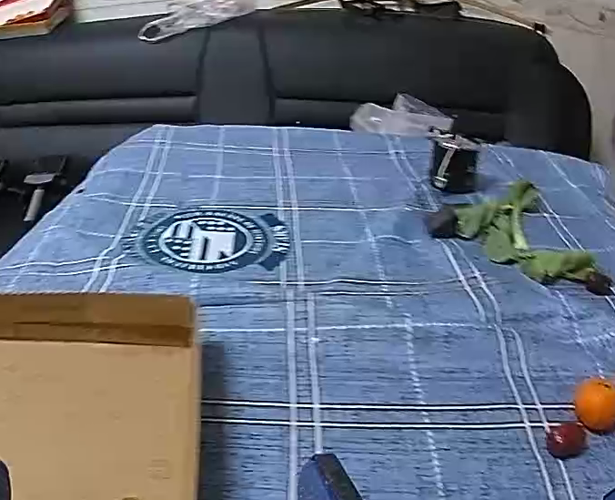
How far into the scene is pixel [75, 35], counting from the camera? Roughly 1436 millimetres.
How far is pixel [442, 399] from me, looking through this camera? Roughly 354 millimetres.
Pixel [383, 56] further away than pixel [293, 383]? Yep.
which one closer to camera, pixel [535, 354] or pixel [21, 243]? Pixel [535, 354].
How far off is pixel [207, 423] from whoever took this picture? Roughly 320 millimetres.
What is the Euclidean distance between pixel [207, 423] and pixel [535, 354]? Roughly 245 millimetres.
